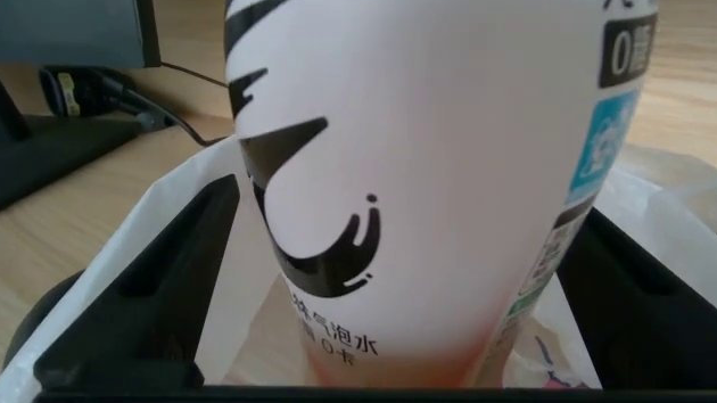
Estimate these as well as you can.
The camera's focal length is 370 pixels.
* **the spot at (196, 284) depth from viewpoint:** 3.4 inches
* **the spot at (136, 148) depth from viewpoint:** 15.3 inches
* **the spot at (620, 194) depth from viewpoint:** 7.1 inches
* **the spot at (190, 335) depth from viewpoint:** 3.3 inches
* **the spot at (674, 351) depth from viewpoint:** 2.6 inches
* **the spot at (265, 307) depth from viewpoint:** 7.4 inches
